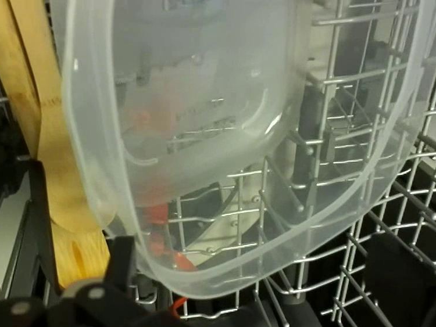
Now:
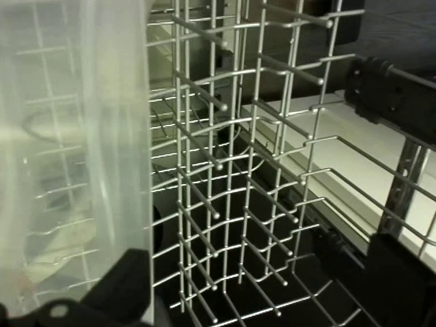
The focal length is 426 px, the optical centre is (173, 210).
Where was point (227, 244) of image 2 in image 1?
hidden
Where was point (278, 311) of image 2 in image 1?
out of view
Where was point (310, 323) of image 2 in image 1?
out of view
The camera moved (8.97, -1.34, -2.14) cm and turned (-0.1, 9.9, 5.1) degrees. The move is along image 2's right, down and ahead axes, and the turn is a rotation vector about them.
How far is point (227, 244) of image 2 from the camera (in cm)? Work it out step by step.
Match in image 1: hidden, so can't triangulate
Depth ≈ 49.7 cm
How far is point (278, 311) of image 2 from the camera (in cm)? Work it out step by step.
Match in image 1: out of view, so can't triangulate
Depth ≈ 51.3 cm
